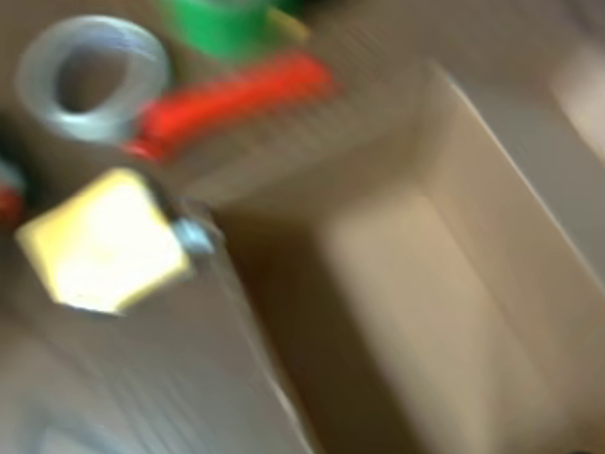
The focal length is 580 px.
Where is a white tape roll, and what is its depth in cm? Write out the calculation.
Location: (83, 33)
Endpoints: (53, 131), (127, 22)
Size in pixels = sqrt((127 - 53)^2 + (131 - 22)^2) = 132 px
Physical size: about 9.5 cm
Depth = focal length * physical size / size in pixels = 580 * 9.5 / 132 = 41.7 cm
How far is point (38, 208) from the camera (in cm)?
39.6
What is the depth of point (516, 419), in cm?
31.0
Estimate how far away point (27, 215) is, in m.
0.395
